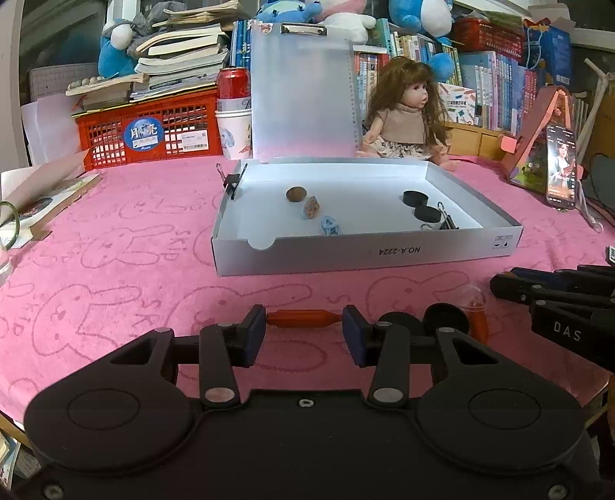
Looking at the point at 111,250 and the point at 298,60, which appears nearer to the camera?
the point at 111,250

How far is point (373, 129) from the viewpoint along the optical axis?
0.556 metres

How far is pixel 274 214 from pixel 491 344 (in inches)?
9.79

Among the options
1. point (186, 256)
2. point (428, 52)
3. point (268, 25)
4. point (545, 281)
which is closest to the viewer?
point (545, 281)

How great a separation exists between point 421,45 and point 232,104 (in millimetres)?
505

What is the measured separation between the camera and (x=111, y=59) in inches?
17.79

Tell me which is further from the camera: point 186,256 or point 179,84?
point 179,84

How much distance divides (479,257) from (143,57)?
0.699 meters

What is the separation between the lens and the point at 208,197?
0.365m

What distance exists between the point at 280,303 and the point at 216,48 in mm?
540

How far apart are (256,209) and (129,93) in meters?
0.472

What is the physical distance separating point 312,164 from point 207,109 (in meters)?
0.297

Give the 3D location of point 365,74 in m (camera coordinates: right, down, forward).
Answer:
(0.135, -0.381, 0.564)

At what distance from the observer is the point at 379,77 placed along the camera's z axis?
0.513m

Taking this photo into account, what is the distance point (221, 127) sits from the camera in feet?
1.676

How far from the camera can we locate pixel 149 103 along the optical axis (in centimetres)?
50.0

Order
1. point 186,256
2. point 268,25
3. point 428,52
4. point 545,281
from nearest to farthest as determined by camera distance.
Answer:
1. point 545,281
2. point 186,256
3. point 268,25
4. point 428,52

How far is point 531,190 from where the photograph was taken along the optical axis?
0.476 metres

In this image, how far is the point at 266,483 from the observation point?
35 mm

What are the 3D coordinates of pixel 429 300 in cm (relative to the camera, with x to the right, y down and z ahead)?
(9.5, 4.5, 20.4)

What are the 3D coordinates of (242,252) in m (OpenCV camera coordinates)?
(-0.047, 0.008, 0.212)

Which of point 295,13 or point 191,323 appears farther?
point 295,13

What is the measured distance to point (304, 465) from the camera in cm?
4.0
